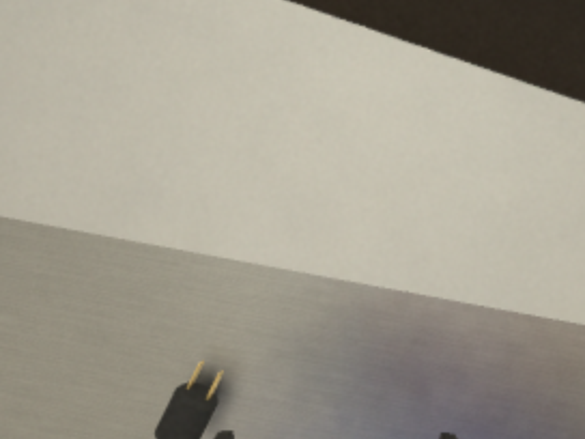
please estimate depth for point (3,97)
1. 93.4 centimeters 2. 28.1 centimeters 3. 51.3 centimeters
2
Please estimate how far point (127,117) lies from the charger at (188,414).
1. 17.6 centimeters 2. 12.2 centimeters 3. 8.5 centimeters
1
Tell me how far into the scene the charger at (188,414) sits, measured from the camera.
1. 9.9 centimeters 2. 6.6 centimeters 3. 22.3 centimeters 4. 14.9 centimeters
3
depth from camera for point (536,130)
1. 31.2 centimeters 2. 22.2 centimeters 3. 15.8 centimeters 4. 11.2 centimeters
2
